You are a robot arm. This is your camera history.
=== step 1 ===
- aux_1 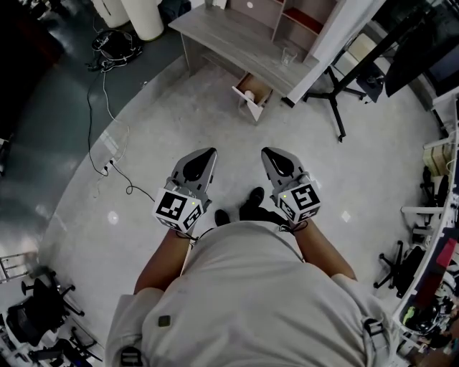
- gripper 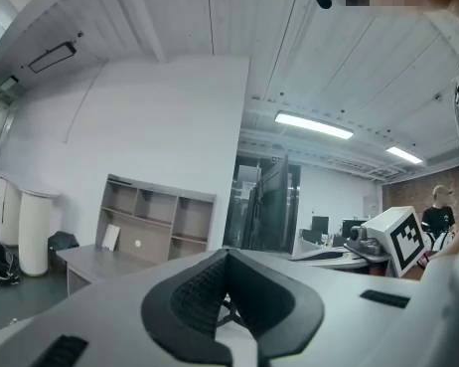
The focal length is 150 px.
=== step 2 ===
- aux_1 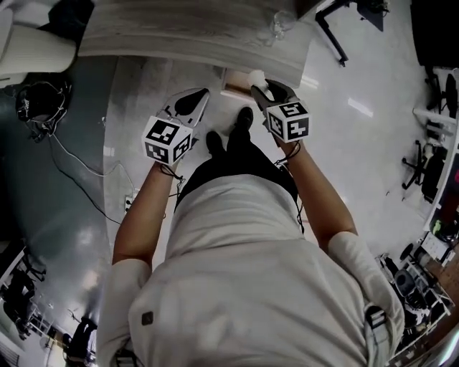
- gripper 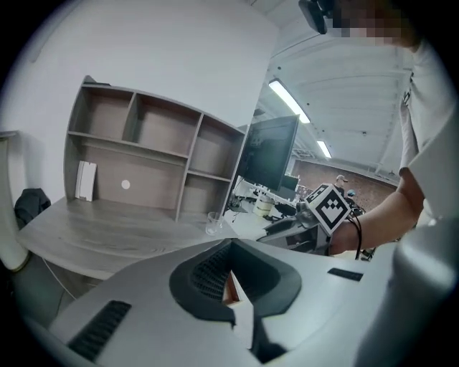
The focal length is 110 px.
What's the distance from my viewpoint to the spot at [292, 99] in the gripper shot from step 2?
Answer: 137 cm
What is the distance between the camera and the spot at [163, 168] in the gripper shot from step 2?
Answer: 55 cm
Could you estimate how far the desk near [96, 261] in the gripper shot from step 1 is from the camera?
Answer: 75 cm
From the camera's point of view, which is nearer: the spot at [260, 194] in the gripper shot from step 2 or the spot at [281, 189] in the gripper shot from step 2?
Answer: The spot at [281, 189] in the gripper shot from step 2
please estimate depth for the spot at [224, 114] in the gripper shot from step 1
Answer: 126 cm
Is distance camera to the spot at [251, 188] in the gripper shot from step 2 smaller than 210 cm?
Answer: No
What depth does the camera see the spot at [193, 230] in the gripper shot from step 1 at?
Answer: 110 cm
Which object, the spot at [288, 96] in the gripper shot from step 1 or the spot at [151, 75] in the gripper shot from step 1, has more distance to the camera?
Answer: The spot at [288, 96] in the gripper shot from step 1
